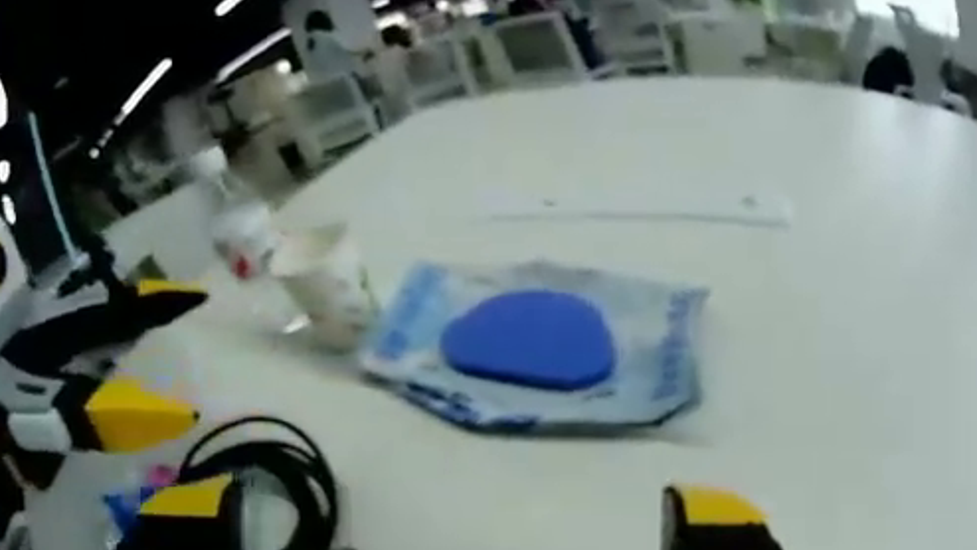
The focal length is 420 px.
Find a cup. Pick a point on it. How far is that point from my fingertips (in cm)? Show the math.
Where the fingertips would meet: pixel (479, 474), depth ≈ 12.8 cm
Cup: pixel (317, 266), depth ≈ 26.7 cm
Forward = object depth - fingertip depth = 26.7 - 12.8 = 13.9 cm
Right of the fingertips ≈ -9.5 cm
Down from the fingertips ≈ -8.0 cm
Total distance = sqrt(forward^2 + right^2 + down^2) = sqrt(13.9^2 + (-9.5)^2 + (-8.0)^2) = 18.6 cm
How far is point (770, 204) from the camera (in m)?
0.287
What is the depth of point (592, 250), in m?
0.320
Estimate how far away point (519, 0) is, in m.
1.900
